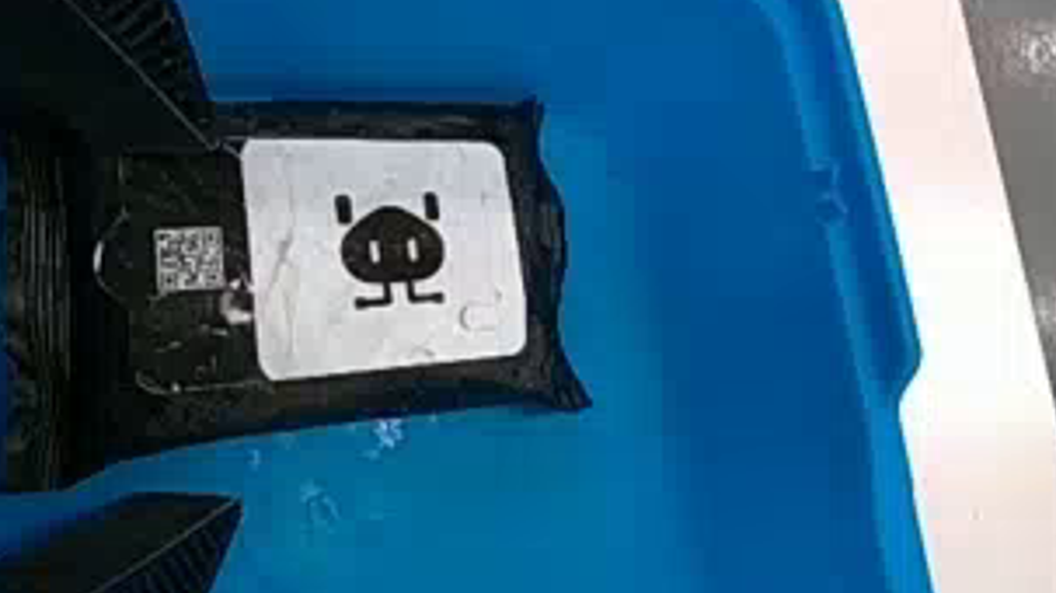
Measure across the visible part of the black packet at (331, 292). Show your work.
Actual size ~ 13.6 cm
Edge pixels: (4, 300), (558, 287)
Size in the image = sqrt((558 - 4)**2 + (300 - 287)**2) = 554 px
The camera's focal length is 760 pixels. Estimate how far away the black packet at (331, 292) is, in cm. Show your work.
Distance = focal length * actual size / size in the image = 760 * 13.6 / 554 = 18.7 cm
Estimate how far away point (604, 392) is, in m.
0.240
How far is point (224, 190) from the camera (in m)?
0.183
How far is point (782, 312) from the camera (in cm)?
21.0
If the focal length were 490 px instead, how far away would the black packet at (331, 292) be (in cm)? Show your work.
Distance = focal length * actual size / size in the image = 490 * 13.6 / 554 = 12.0 cm
